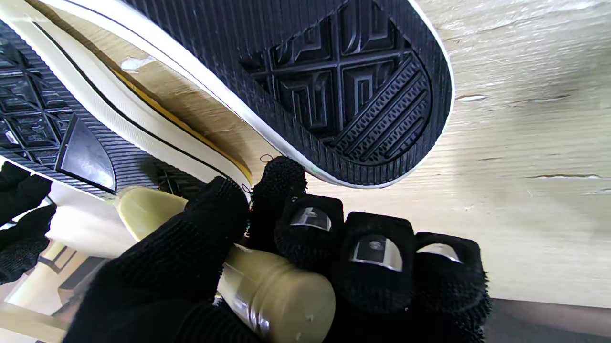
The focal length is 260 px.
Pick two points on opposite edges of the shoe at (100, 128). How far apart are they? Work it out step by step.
True size ≈ 7.7 cm
Endpoints: (61, 181), (133, 86)
Size in the image = √((133 − 61)² + (181 − 86)²) = 119 px
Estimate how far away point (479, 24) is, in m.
0.104
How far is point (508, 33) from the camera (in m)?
0.104
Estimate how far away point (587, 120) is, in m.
0.121
